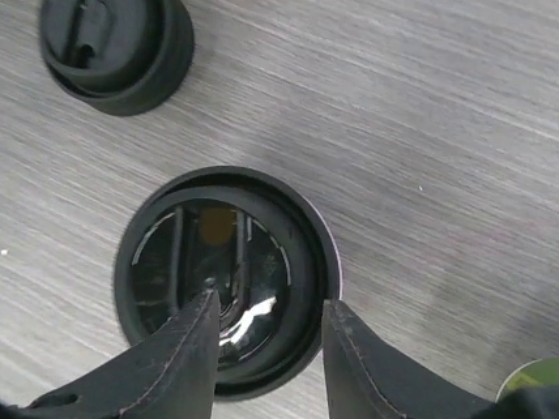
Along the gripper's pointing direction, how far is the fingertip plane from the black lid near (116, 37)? 193 millimeters ahead.
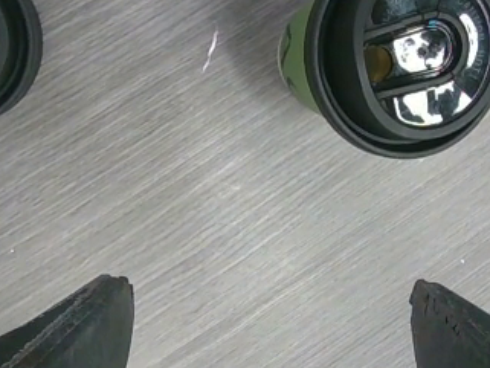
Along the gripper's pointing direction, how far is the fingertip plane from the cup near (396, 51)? 117 millimeters ahead.
